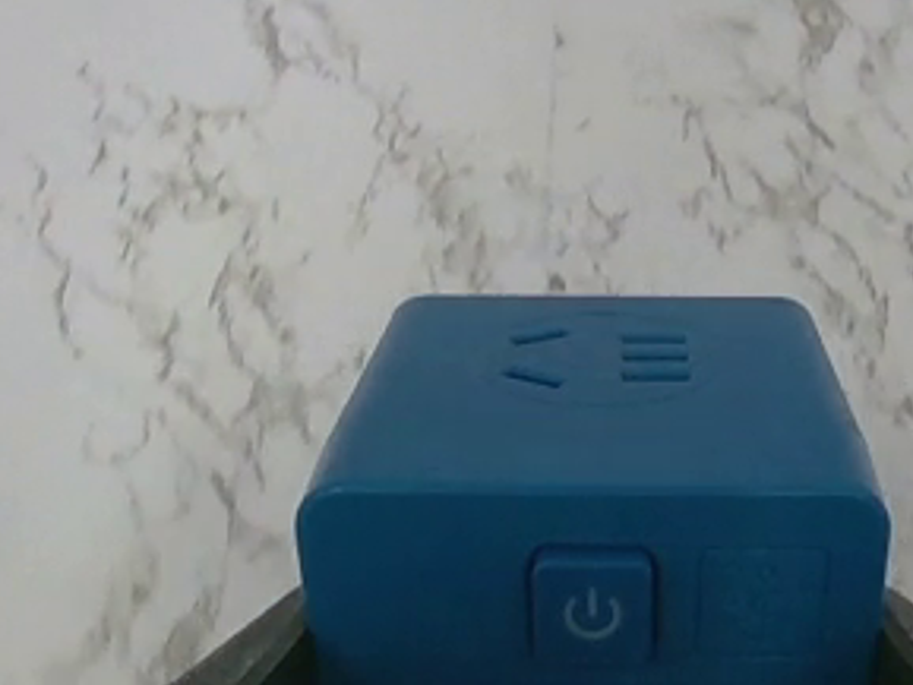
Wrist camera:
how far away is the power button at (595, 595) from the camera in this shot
123 millimeters
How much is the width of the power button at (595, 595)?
12 millimeters
